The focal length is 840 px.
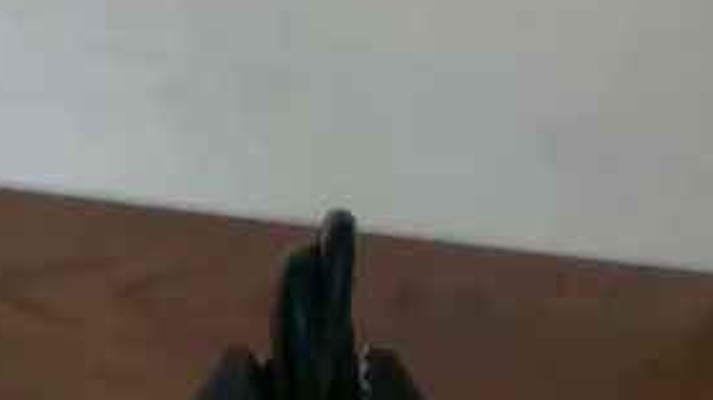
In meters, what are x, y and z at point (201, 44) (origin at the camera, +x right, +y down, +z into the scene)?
(-0.117, -0.117, 0.614)

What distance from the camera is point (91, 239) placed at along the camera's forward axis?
64.3 centimetres

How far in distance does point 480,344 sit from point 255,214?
9.01 inches

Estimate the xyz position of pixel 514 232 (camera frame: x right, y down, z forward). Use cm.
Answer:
(16.3, 3.1, 89.0)

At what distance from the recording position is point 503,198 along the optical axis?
0.85 m

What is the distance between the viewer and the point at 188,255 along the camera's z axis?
67.9 cm

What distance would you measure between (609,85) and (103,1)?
1.544 ft

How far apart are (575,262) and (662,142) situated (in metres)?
0.16

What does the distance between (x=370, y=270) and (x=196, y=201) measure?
17.1cm

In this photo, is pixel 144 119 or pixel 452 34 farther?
pixel 452 34

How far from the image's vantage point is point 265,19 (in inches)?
24.30

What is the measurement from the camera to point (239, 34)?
0.62 metres

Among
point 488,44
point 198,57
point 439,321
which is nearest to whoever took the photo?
point 198,57

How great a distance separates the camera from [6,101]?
1.948 ft

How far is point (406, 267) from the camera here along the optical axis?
79.4 centimetres

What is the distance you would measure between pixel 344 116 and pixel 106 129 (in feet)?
0.65

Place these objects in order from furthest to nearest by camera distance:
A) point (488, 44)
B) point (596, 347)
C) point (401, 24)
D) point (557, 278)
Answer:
point (557, 278)
point (596, 347)
point (488, 44)
point (401, 24)

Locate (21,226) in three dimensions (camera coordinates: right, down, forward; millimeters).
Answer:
(-253, 20, 621)

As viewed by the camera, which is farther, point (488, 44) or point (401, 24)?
point (488, 44)

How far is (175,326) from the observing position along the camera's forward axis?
614 millimetres

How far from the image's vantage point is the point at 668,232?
98.1 centimetres

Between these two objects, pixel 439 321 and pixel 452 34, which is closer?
pixel 452 34

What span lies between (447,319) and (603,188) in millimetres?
248
